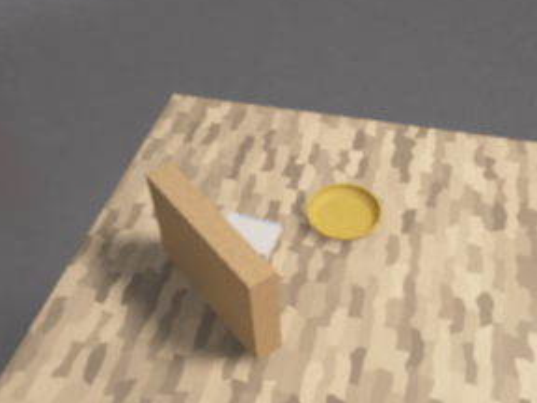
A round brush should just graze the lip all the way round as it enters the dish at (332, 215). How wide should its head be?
8.5 cm
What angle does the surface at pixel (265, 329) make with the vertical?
0°
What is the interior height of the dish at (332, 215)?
1.2 cm
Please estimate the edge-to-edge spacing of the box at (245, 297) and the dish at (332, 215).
12.0 cm
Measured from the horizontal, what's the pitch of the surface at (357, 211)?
1°
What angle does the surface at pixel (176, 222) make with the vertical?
1°
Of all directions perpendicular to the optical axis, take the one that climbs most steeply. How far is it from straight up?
46°
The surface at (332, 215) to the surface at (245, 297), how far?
22.9 cm
